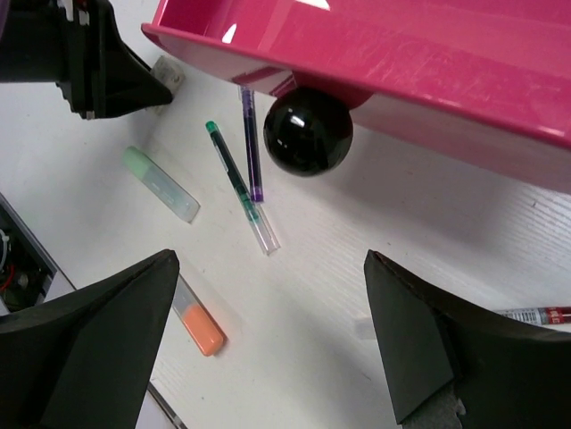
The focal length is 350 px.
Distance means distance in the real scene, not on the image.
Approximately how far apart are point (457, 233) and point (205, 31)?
19.2 cm

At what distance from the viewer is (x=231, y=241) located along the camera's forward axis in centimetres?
32.0

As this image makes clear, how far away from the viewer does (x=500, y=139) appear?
9.0cm

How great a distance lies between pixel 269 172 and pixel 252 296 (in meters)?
0.109

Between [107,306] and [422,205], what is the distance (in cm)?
21.0

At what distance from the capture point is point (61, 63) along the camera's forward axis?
275 millimetres

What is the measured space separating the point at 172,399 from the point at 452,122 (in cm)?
35.5

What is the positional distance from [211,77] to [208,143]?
0.068 metres

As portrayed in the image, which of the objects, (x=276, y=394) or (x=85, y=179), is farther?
(x=85, y=179)

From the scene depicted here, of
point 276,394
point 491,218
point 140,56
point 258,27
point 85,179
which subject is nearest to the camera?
point 258,27

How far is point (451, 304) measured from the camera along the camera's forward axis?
0.089 meters

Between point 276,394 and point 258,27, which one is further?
point 276,394

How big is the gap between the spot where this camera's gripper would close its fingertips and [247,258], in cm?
16.4

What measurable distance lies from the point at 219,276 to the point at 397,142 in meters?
0.193

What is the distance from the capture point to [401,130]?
0.124 meters

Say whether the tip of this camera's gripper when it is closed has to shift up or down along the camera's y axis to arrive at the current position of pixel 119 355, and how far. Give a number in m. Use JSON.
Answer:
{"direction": "down", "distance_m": 0.022}

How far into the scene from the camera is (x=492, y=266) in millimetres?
219

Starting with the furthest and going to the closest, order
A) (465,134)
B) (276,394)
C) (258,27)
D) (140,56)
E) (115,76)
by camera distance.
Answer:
(140,56)
(115,76)
(276,394)
(258,27)
(465,134)

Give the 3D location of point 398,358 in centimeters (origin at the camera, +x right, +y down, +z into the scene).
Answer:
(3.5, 4.4, 10.9)

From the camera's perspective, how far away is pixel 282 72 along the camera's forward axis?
0.116m

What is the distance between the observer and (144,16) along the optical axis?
0.409m

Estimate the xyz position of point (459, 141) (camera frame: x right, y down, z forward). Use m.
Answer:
(0.054, -0.024, 0.108)

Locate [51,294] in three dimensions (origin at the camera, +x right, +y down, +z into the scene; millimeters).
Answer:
(-308, 98, 453)

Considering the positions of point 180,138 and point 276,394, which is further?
point 180,138

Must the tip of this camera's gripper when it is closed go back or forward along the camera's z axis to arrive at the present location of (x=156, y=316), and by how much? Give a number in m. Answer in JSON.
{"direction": "back", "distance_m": 0.023}

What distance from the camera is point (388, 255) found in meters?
0.251

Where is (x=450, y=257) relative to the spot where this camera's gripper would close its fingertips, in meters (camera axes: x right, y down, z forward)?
(0.115, 0.009, 0.082)
